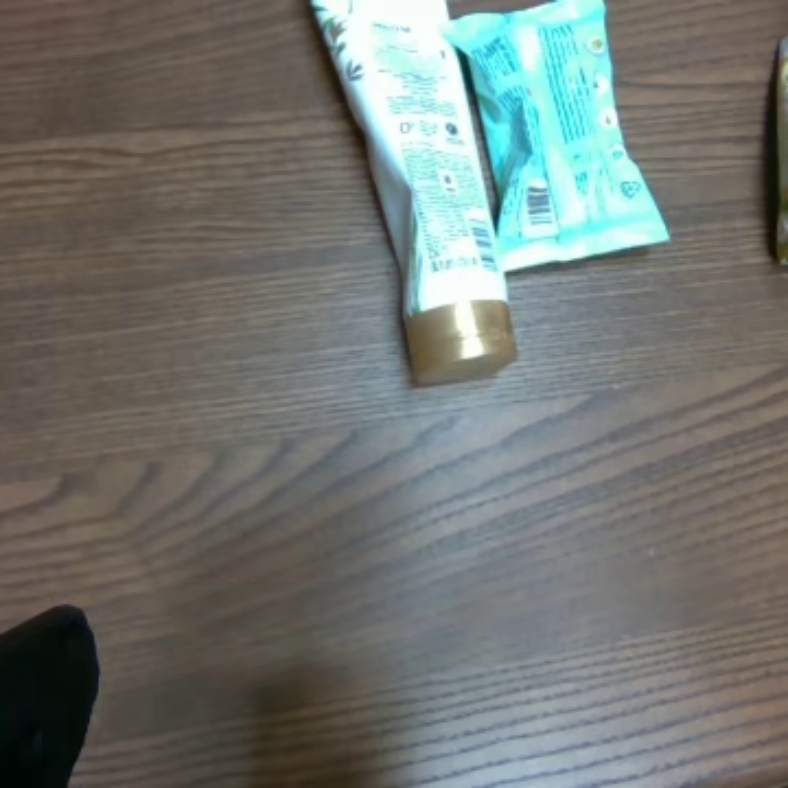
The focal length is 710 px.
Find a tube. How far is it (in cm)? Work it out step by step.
Position in the image: (392, 53)
Edge pixels: (379, 193), (479, 168)
Size in the image = sqrt((479 - 379)**2 + (193 - 168)**2) = 103 px
True size ~ 4.8 cm
Distance from the camera = focal length * true size / size in the image = 710 * 4.8 / 103 = 33.1 cm
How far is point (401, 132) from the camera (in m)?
0.315
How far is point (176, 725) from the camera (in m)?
0.320
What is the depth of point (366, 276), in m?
0.350
